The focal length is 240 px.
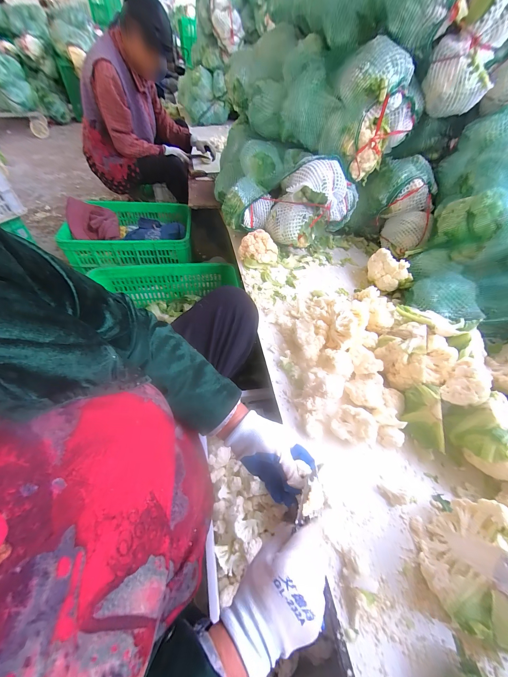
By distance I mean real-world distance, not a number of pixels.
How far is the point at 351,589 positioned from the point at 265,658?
0.584 ft

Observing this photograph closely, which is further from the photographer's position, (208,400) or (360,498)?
(360,498)

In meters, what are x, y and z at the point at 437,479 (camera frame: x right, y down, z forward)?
(0.355, 0.272, 0.478)

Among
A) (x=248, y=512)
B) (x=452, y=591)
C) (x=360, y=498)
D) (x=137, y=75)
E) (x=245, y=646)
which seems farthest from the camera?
(x=137, y=75)

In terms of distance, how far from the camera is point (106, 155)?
1247mm

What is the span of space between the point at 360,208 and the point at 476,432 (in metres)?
0.77

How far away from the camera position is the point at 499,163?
0.66 m

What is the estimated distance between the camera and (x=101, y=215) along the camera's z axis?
1.09m

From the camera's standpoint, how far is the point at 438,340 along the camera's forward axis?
557 millimetres

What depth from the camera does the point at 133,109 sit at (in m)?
1.21

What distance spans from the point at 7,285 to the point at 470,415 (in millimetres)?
690

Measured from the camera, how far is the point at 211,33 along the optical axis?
1.68 m

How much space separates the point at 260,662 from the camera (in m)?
0.26

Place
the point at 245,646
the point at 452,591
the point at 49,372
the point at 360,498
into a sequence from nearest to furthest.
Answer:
the point at 49,372 < the point at 245,646 < the point at 452,591 < the point at 360,498

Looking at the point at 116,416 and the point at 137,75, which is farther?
the point at 137,75

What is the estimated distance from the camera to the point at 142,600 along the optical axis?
204mm

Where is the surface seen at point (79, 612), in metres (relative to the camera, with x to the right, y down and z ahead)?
(-0.122, 0.191, 0.170)

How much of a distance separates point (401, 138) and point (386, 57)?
0.22 metres

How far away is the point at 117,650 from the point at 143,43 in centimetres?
178.1

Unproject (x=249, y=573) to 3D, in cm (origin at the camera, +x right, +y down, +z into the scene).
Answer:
(-0.6, 28.5, 29.9)

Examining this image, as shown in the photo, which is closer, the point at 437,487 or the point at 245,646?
the point at 245,646

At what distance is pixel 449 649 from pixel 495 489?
0.26 meters

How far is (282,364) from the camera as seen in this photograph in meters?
0.59
